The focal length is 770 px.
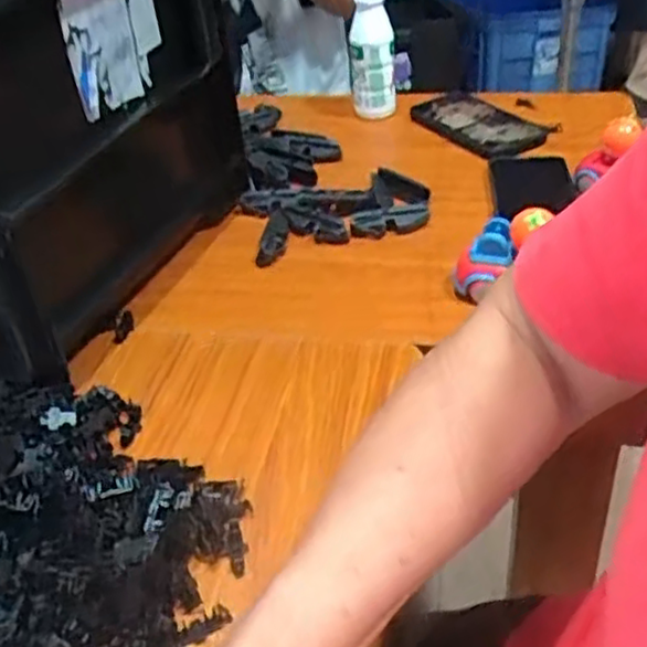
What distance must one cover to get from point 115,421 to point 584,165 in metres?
0.497

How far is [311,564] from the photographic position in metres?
0.294

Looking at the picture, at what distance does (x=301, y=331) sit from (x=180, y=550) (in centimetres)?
21.6

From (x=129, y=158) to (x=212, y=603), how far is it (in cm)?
36.1

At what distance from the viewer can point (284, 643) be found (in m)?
0.268

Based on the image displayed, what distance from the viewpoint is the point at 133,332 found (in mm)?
621

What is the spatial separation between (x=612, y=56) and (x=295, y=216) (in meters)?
2.222

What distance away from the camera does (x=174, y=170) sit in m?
0.669

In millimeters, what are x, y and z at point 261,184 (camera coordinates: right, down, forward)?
(-64, -143, 793)

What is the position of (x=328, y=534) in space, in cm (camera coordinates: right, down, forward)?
(0.2, 8.3, 30.4)

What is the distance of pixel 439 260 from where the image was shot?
26.39 inches

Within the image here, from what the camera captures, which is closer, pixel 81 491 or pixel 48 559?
pixel 48 559

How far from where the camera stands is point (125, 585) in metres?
0.410

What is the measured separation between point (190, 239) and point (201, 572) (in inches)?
14.66

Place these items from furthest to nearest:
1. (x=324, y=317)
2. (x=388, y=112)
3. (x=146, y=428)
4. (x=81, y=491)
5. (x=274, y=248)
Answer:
(x=388, y=112) → (x=274, y=248) → (x=324, y=317) → (x=146, y=428) → (x=81, y=491)

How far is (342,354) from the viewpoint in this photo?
575 millimetres

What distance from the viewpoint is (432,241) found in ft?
2.293

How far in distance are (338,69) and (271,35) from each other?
6.40 inches

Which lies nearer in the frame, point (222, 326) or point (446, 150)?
point (222, 326)

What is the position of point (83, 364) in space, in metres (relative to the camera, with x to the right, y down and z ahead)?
(-0.183, 0.032, 0.593)

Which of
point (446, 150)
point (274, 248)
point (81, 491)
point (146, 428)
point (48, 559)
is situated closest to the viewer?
point (48, 559)

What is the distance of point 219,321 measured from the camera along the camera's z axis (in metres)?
0.627
